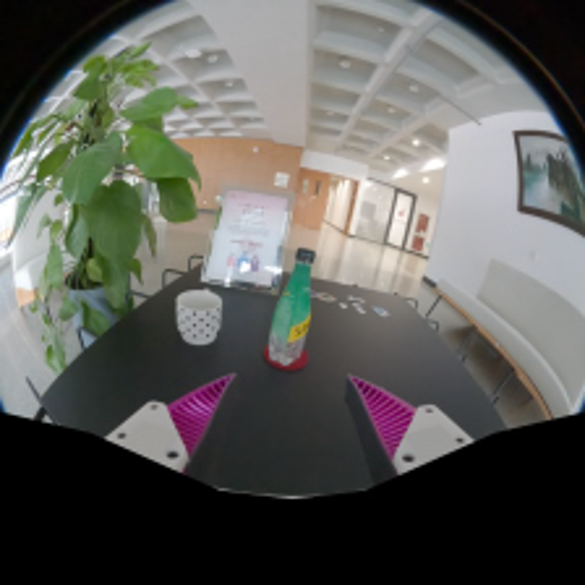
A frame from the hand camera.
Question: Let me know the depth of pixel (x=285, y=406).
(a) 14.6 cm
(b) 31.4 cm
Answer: (b) 31.4 cm

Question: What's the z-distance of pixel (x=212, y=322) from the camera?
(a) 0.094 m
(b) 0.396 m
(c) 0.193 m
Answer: (b) 0.396 m

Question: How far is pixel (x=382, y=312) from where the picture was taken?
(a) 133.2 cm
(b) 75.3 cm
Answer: (b) 75.3 cm

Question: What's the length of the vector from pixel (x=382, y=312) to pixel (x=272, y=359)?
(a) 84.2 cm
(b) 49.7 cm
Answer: (b) 49.7 cm

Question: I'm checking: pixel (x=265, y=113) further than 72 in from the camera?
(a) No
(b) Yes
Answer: (b) Yes

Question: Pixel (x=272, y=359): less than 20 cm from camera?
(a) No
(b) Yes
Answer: (a) No

